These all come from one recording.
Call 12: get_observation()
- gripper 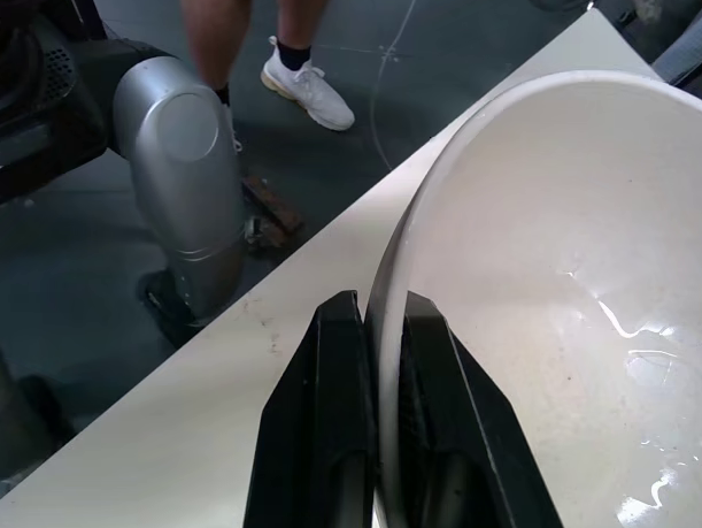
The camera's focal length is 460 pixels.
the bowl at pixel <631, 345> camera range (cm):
14.4
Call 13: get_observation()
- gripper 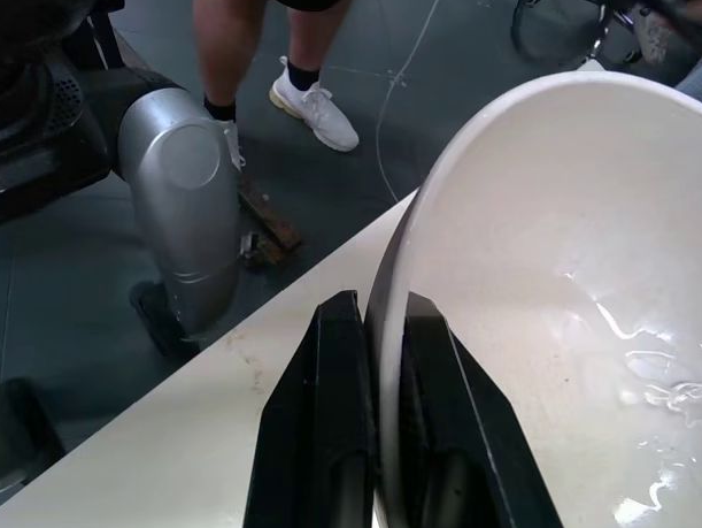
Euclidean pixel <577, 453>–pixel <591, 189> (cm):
7.8
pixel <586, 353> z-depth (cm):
14.1
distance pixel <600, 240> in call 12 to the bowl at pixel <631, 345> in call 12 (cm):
3.6
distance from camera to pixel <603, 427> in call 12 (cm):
13.7
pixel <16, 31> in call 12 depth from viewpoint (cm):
29.4
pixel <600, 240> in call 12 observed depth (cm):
14.1
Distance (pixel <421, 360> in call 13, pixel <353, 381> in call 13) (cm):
1.1
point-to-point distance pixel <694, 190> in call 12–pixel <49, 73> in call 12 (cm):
38.0
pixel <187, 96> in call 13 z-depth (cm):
39.5
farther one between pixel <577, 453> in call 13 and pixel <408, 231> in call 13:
pixel <577, 453> in call 13
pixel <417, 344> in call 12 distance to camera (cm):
7.0
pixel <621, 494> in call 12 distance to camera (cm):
13.1
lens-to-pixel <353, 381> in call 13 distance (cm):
6.4
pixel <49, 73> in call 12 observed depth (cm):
31.6
